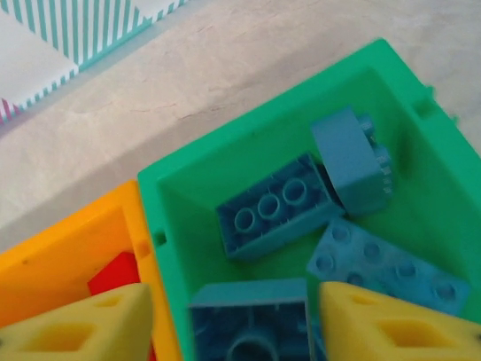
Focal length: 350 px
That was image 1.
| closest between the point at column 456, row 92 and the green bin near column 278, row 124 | the green bin near column 278, row 124 |
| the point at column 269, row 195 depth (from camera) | 17.8 centimetres |
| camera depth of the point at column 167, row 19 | 32.1 centimetres |
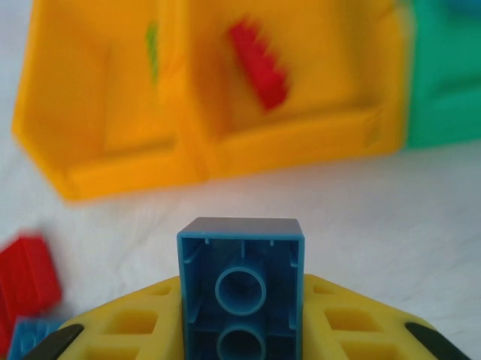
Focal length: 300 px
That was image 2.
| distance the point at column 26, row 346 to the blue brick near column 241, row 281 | 22.4 centimetres |
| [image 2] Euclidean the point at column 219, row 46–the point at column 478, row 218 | 21.0 centimetres |
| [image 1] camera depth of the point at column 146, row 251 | 14.8 centimetres |
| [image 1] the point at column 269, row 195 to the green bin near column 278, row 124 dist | 4.5 centimetres |
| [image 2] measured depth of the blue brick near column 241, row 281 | 8.4 centimetres |
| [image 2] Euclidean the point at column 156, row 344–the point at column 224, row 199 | 16.8 centimetres |
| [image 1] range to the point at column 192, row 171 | 15.6 centimetres |
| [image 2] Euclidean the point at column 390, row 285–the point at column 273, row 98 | 14.5 centimetres |
